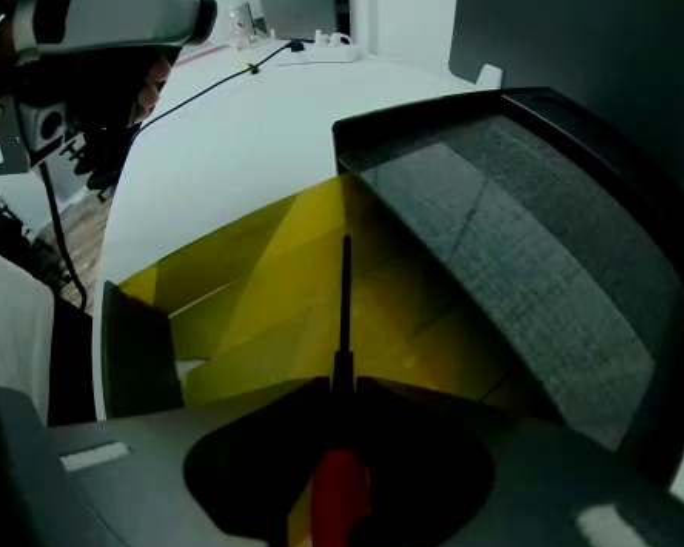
How far away does the open yellow drawer at pixel (250, 278) sit from the point where this was shot, in metres? Leave out the unit.
0.153
Report the depth value at the point at (365, 164). (Unit: metres) Leave out the unit.
0.116
Between the point at (425, 384) and the point at (154, 179), which is nearer the lens?
point at (425, 384)
Estimate the real-world distance between the open yellow drawer at pixel (250, 278) and the point at (425, 384). (Unit: metres) Leave out the unit.
0.127
So how far away from us is the point at (274, 96) in this picture, in metres? Leave out the unit.
0.332
What distance is the point at (307, 242) from the camera at, in metres? Leave out the unit.
0.160
The point at (299, 140) is how far from the camera, in metres? Leave out the unit.
0.240
